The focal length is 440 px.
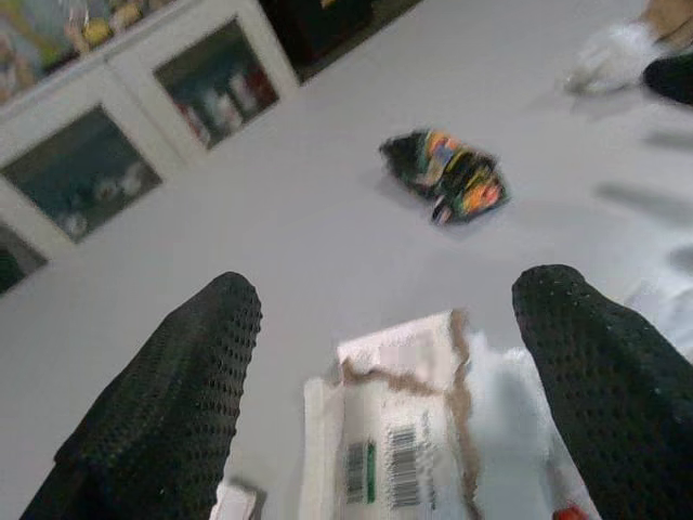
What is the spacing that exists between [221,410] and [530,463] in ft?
0.493

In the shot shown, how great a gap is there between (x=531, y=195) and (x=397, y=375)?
0.161 metres

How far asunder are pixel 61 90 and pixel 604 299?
1.045 m

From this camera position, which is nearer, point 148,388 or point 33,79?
point 148,388

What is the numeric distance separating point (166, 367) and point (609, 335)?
2.71 inches

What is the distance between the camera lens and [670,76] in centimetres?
18.0

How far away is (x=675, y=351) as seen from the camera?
0.064 m

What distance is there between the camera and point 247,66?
106.5 cm

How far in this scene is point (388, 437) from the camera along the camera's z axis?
7.96 inches

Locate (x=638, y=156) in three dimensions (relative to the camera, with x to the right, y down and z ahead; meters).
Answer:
(0.187, -0.067, 0.279)

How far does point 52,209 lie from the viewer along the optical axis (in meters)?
0.944

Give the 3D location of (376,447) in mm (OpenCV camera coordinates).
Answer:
(13, 87, 201)

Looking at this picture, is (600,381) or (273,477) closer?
(600,381)

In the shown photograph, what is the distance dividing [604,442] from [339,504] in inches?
5.91

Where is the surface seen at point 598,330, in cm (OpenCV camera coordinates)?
(4.1, 1.2, 7.1)

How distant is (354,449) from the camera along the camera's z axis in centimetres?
20.7

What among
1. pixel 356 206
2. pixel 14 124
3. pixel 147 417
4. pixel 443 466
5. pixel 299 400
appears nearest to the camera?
pixel 147 417

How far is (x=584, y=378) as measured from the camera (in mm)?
75

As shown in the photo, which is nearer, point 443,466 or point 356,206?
point 443,466

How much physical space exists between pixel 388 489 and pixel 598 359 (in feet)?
0.465

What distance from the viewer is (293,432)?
0.768 ft

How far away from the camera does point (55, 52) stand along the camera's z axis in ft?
3.273

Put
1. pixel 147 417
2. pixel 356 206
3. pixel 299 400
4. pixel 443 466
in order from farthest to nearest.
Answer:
pixel 356 206 → pixel 299 400 → pixel 443 466 → pixel 147 417
